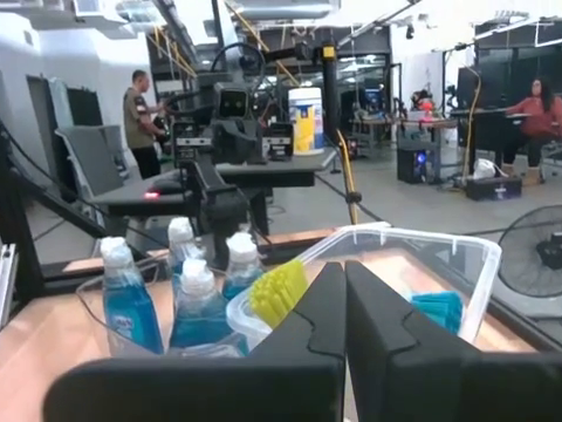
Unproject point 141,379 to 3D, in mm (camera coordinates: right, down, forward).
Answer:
(-13, 16, 36)

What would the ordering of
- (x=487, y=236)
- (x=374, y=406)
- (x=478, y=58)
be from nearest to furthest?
(x=374, y=406) → (x=487, y=236) → (x=478, y=58)

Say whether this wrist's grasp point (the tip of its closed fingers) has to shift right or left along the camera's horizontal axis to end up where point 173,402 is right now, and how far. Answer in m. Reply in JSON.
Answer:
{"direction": "left", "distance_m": 0.028}

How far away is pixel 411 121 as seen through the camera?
502.7cm

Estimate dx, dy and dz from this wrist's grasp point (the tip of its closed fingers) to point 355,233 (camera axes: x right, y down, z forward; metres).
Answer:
(0.078, 0.010, 0.374)

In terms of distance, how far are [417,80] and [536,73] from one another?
60.75 inches

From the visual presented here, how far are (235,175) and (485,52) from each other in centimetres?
521.0

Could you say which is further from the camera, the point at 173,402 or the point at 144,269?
the point at 144,269

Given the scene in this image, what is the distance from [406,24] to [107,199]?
537.9 cm

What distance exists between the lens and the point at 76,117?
17.826 feet

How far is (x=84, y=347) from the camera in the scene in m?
0.553

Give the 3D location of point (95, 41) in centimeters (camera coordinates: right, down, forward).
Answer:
(-254.6, -233.2, 540.8)

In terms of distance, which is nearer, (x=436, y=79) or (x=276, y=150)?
(x=276, y=150)

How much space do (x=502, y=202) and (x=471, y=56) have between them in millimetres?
2382

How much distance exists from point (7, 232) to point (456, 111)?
15.505 feet

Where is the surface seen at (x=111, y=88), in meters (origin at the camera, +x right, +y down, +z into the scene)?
(-2.384, -1.733, 5.549)

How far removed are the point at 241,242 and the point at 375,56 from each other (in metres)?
5.870

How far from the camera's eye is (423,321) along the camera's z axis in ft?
0.224

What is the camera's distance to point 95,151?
176.2 centimetres

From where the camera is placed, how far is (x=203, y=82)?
60.6 centimetres

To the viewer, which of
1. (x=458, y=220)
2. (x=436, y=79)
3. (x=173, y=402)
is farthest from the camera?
(x=436, y=79)

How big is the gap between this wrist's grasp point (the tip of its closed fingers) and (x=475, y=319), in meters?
0.202

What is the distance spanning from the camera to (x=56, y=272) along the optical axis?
80.0 centimetres

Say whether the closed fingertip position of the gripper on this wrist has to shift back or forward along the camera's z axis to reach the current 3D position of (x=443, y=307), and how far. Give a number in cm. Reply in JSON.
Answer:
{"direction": "forward", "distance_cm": 14.3}

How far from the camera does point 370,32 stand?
5.541m

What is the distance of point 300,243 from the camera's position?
2.792 ft

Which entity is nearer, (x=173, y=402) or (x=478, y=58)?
(x=173, y=402)
